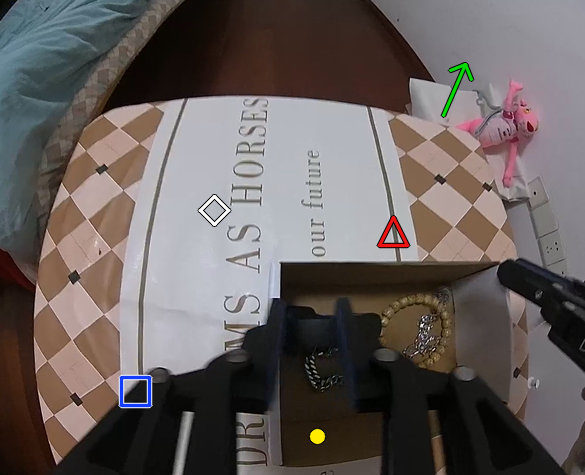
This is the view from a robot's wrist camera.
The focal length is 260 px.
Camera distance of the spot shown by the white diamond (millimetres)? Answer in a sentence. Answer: In camera coordinates, the spot shown by the white diamond has a depth of 226 millimeters.
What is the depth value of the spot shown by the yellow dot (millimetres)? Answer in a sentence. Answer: Along the camera's viewing axis, the spot shown by the yellow dot is 168 millimeters out.
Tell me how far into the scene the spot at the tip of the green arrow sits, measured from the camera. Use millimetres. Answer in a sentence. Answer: Along the camera's viewing axis, the spot at the tip of the green arrow is 710 millimeters out.
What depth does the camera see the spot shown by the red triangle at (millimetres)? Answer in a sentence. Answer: The spot shown by the red triangle sits 237 millimeters from the camera.
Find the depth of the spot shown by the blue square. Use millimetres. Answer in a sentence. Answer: Seen from the camera, the spot shown by the blue square lies at a depth of 57 millimeters.
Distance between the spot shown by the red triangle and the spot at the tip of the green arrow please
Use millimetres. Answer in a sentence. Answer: The 3D distance between the spot shown by the red triangle and the spot at the tip of the green arrow comes to 1029 millimeters.
